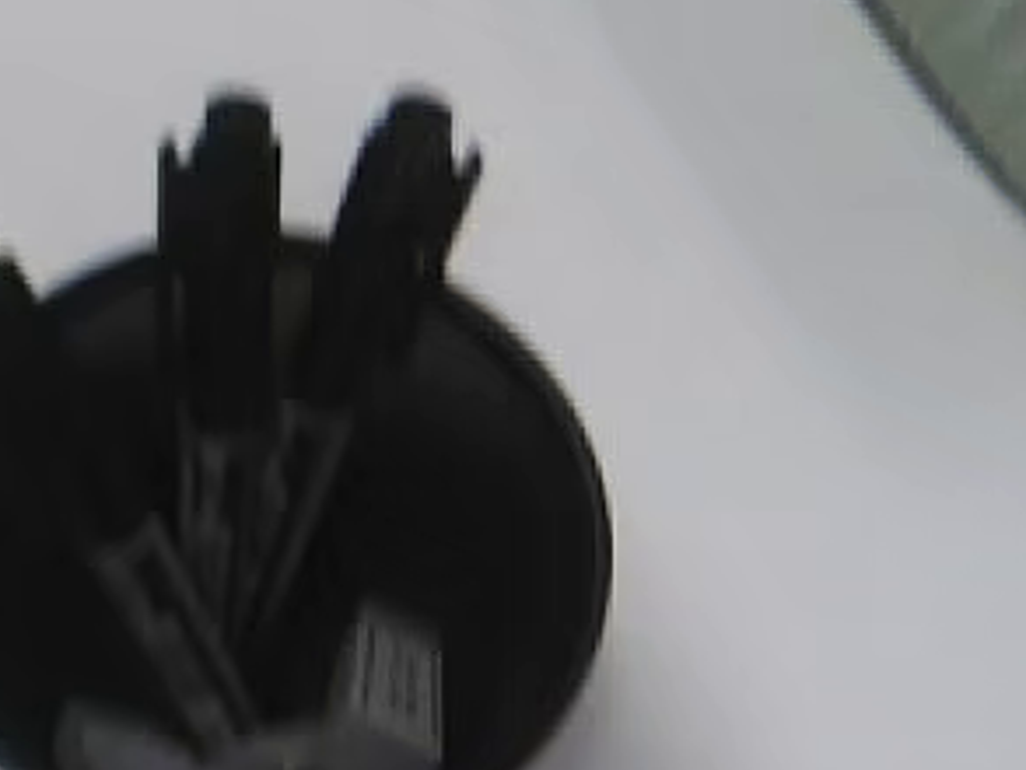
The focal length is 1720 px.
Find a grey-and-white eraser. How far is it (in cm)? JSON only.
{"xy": [379, 733], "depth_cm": 20.7}
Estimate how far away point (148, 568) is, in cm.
20.6
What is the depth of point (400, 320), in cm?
20.0
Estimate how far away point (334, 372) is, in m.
0.200
